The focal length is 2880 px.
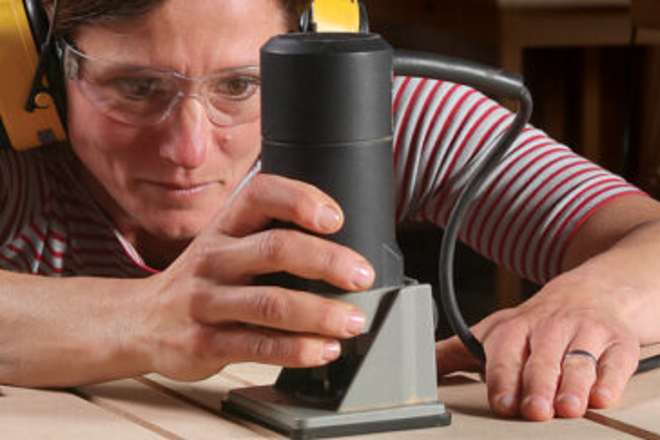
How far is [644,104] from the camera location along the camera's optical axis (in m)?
7.54

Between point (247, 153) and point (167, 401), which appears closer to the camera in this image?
point (167, 401)

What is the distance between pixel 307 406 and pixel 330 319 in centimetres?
6

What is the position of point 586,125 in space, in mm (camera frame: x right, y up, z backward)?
(647, 238, -7247)

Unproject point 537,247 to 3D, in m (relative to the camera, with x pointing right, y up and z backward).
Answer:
(0.18, -0.02, -2.54)

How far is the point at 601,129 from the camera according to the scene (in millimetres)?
7413

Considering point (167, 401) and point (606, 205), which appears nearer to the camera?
point (167, 401)

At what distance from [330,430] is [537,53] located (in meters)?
5.99

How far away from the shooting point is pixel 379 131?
1638mm

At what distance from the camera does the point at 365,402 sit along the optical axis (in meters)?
1.64

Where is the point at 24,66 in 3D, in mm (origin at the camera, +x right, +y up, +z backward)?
(-236, 119, -2227)

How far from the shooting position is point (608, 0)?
20.2 feet

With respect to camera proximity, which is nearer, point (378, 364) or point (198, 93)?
point (378, 364)

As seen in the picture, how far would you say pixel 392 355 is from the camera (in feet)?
5.42

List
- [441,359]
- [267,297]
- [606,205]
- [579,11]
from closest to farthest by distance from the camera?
[267,297] → [441,359] → [606,205] → [579,11]

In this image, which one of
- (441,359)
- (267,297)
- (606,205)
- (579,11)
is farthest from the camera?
(579,11)

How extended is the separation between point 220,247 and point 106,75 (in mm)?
525

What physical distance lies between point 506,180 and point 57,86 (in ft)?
1.61

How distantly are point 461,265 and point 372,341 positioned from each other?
19.9 ft

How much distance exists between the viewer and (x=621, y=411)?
5.64ft

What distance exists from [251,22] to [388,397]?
60 cm

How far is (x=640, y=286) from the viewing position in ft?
6.73

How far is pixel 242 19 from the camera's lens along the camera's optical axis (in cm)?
217
